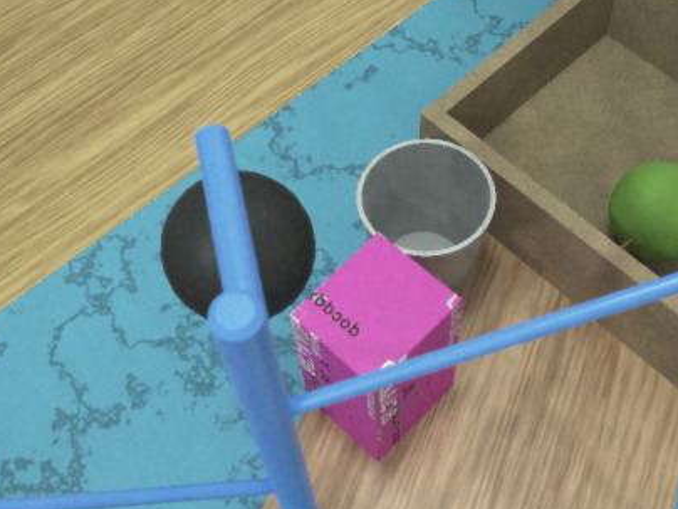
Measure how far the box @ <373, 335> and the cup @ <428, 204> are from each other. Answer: Approx. 0.17 m.
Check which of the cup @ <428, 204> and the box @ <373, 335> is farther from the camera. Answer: The cup.
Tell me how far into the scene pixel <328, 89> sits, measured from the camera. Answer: Approx. 0.79 m.
